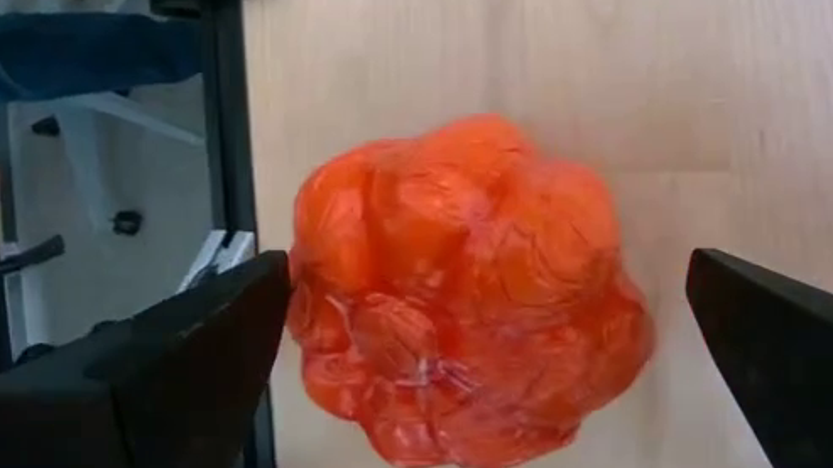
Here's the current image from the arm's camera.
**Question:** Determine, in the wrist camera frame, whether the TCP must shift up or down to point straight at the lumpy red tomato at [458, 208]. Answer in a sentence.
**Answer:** In the wrist camera image, pointing straight at the lumpy red tomato requires the gripper to move up.

